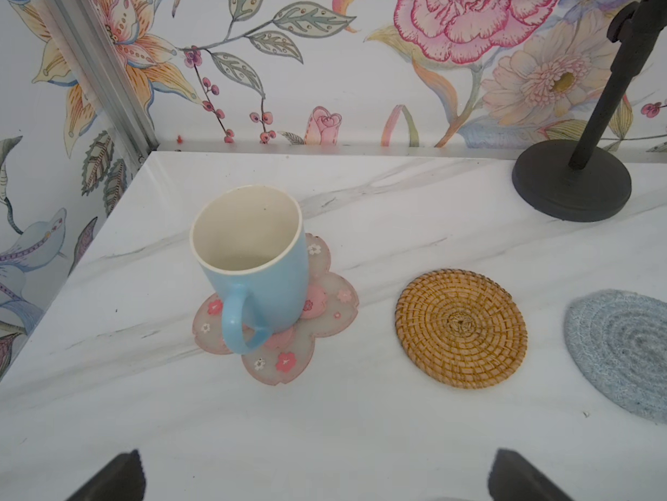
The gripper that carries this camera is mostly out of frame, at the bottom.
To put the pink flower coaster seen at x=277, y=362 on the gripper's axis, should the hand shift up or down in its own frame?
To aim directly at the pink flower coaster seen at x=277, y=362, the end effector must shift, in its own frame, down.
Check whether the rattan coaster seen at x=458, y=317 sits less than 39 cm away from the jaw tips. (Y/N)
Y
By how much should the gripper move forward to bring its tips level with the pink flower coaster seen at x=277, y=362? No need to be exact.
That'd be 19 cm.
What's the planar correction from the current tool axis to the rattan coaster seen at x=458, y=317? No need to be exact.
The alignment correction needed for the rattan coaster seen at x=458, y=317 in the gripper's frame is 13 cm right and 9 cm down.
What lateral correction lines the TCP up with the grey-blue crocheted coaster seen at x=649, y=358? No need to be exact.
26 cm right, approximately.
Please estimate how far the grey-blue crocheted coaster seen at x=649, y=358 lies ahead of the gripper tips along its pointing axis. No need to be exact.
The grey-blue crocheted coaster seen at x=649, y=358 is 16 cm ahead.
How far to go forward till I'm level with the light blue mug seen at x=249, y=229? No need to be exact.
Approximately 23 cm.
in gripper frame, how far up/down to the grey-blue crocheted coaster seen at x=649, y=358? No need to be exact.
The TCP, moving up or down in the gripper's own frame to center on the grey-blue crocheted coaster seen at x=649, y=358, needs to go 10 cm down.
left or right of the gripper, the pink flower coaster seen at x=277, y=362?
For the pink flower coaster seen at x=277, y=362, it's left.
